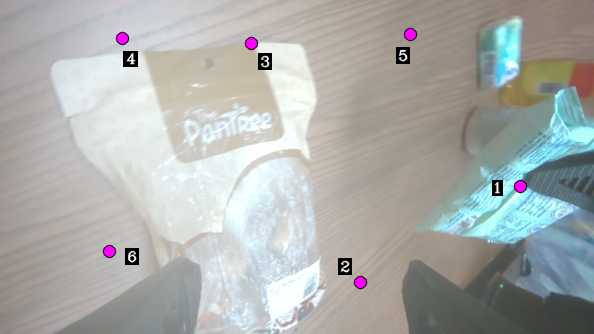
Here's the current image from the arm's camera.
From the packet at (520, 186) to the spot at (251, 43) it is 188 millimeters.
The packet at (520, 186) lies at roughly 177 millimeters from the camera.
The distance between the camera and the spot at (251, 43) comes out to 198 millimeters.
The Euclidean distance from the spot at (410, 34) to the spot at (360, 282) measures 265 millimeters.
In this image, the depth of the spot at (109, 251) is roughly 180 millimeters.
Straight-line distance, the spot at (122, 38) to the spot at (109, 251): 124 millimeters.
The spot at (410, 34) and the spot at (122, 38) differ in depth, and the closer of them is the spot at (122, 38).
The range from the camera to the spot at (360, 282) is 333 millimeters.
